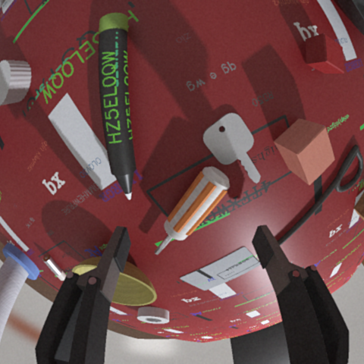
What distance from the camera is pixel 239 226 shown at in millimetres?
133

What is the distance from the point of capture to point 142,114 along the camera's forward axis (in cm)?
9.0

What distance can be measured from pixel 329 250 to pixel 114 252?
1.013 feet

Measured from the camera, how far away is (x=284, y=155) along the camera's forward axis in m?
0.097

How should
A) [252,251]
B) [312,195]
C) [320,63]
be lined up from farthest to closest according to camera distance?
1. [252,251]
2. [312,195]
3. [320,63]

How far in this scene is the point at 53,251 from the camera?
0.158 meters

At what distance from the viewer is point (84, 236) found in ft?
0.454

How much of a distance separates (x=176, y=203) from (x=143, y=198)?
0.080 ft

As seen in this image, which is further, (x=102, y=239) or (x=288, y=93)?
(x=102, y=239)

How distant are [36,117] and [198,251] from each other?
18.7cm

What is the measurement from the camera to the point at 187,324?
29.8 centimetres

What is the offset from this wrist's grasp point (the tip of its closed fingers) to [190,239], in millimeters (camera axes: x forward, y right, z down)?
(27, -1, 12)

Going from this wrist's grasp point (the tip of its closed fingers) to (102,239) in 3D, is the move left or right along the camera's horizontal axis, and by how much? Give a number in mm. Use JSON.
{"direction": "left", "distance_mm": 87}

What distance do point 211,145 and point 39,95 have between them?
0.438ft

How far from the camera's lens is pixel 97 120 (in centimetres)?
9.0

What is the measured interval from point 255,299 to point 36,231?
0.366 m

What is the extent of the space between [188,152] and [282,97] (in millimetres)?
75

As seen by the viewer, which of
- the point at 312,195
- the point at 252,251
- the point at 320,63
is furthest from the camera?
the point at 252,251

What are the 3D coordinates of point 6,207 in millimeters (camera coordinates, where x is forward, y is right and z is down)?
(125, -236, 34)

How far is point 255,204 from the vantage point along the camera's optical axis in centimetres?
12.2

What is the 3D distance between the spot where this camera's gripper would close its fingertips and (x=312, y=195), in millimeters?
120

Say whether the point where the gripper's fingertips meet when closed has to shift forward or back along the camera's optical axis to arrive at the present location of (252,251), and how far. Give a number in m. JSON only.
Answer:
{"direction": "forward", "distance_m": 0.040}

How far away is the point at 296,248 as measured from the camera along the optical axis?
6.20 inches

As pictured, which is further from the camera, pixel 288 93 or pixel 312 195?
pixel 312 195

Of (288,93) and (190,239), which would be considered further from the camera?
(190,239)

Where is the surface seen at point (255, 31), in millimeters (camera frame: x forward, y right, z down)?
(64, 46, -93)

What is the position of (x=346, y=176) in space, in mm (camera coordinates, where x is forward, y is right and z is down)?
(111, 176, -6)
